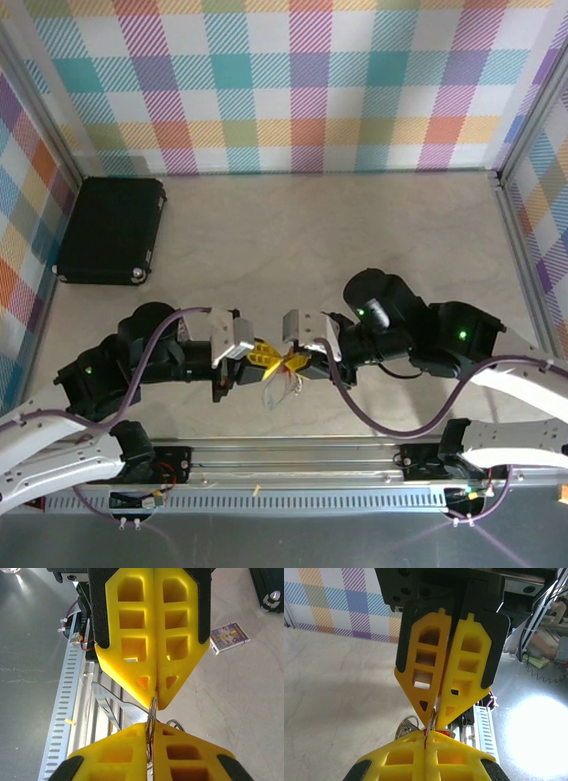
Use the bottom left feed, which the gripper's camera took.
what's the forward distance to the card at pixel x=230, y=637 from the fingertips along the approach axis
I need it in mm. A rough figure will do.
372
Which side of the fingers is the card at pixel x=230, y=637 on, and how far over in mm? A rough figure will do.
right 193
